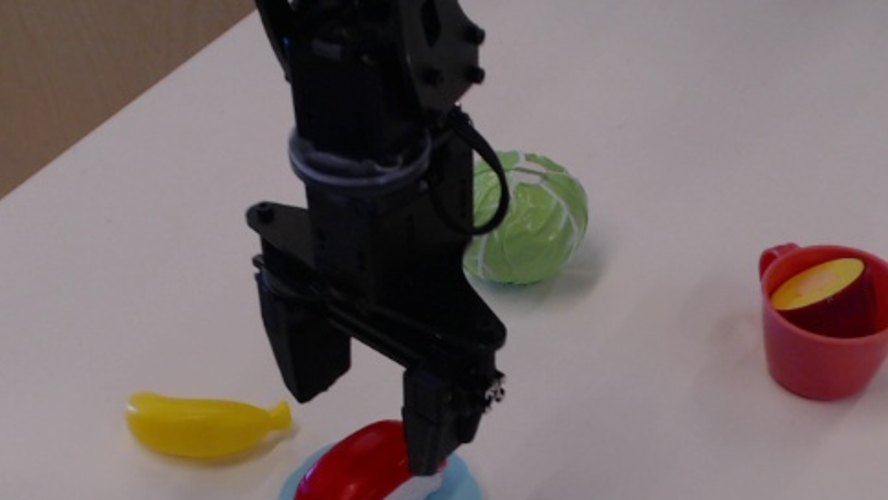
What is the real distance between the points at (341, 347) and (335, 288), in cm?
6.4
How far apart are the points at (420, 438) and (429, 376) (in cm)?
3.0
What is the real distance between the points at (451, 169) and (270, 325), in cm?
8.7
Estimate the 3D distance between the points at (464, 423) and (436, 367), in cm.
4.6
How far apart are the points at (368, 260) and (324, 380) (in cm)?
8.8
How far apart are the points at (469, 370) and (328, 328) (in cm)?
7.2
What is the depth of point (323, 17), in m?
0.29
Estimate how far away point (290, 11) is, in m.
0.30
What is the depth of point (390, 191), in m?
0.30
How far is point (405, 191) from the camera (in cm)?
31.8
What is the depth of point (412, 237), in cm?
33.1
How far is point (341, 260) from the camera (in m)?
0.33
